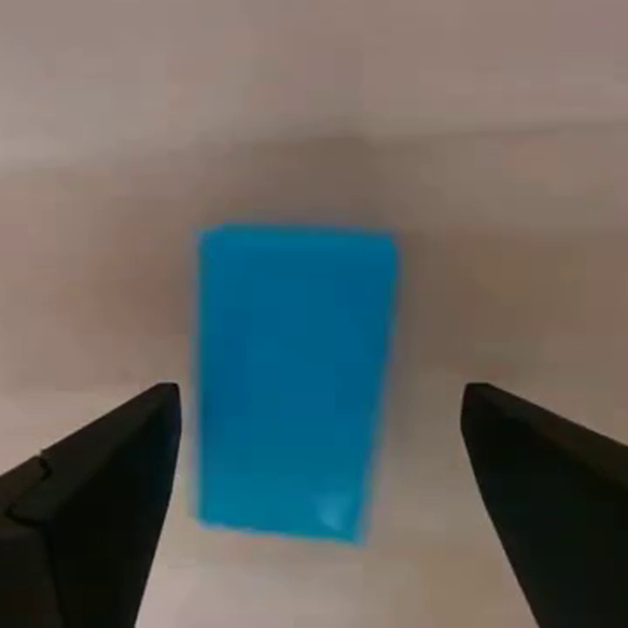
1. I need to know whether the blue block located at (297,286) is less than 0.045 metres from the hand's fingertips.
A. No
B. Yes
B.
